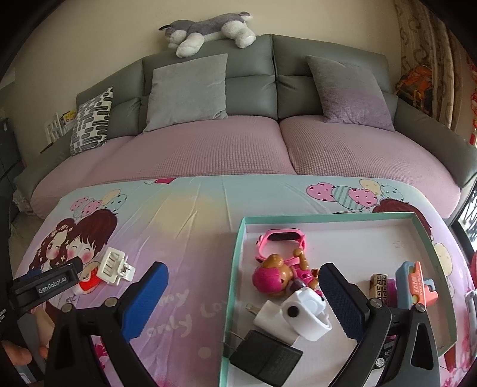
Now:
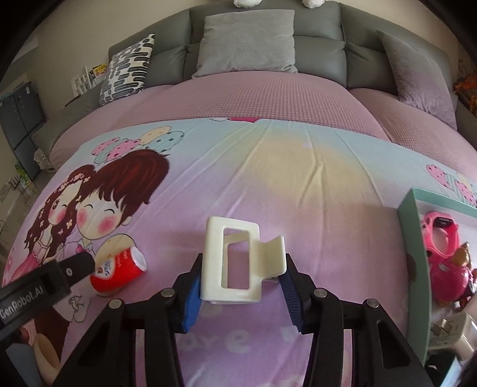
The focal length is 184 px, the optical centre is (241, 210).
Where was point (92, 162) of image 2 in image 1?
[72, 216]
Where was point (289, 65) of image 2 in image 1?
[220, 111]
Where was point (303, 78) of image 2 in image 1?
[229, 124]
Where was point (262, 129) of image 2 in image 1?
[170, 189]
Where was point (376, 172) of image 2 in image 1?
[238, 207]
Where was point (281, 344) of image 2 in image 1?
[157, 307]
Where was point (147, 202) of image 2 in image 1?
[106, 243]
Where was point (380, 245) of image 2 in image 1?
[220, 257]
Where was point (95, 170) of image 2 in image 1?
[75, 222]
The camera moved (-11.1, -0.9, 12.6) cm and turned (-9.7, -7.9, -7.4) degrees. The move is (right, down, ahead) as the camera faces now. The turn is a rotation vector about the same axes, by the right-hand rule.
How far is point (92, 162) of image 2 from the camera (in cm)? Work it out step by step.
In image 1: (72, 216)
Lens distortion: too large to triangulate
Depth ~ 23.5 cm
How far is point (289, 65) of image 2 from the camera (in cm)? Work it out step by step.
In image 1: (220, 111)
Lens distortion: too large to triangulate
Depth ~ 50.0 cm
